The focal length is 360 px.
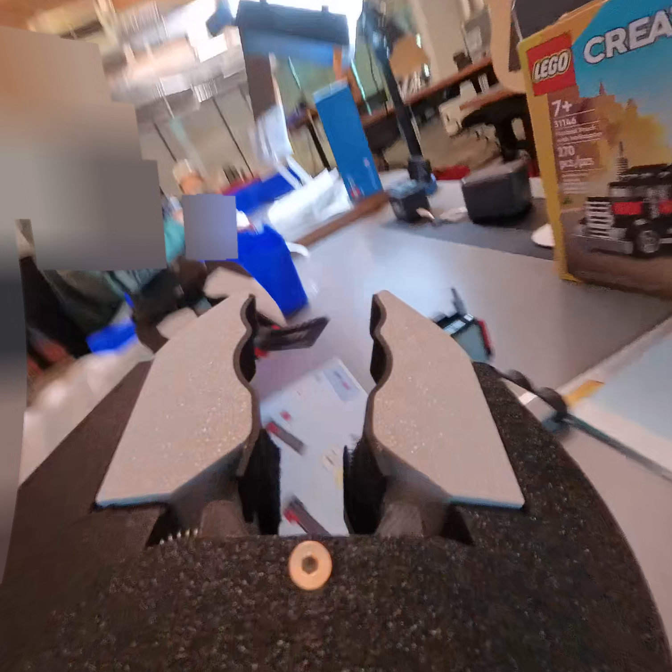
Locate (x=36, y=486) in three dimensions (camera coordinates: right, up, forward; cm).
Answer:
(-5.3, -2.6, 6.2)

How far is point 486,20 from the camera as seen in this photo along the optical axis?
120.29 inches

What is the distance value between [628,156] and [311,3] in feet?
2.387

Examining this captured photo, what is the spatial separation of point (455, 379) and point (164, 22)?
207.13 inches

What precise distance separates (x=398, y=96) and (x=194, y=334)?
95.7 centimetres

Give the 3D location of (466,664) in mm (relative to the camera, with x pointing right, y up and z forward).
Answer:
(15, -38, 45)

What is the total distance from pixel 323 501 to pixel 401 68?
2996mm

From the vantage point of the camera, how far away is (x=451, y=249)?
47.6cm

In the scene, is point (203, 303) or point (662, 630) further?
point (203, 303)

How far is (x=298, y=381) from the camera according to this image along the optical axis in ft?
1.205

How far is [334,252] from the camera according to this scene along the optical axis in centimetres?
67.0

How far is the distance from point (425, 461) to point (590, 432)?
189mm

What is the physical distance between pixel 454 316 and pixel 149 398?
21.9 centimetres

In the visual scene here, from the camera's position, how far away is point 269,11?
65.3 cm

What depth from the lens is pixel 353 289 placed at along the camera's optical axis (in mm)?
495

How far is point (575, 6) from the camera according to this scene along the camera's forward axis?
11.41 inches

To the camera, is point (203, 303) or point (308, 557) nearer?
point (308, 557)

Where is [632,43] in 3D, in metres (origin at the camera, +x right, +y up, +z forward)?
(0.160, 0.158, 0.195)

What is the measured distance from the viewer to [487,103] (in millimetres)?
1927

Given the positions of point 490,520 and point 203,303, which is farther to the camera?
point 203,303

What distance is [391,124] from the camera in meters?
3.961
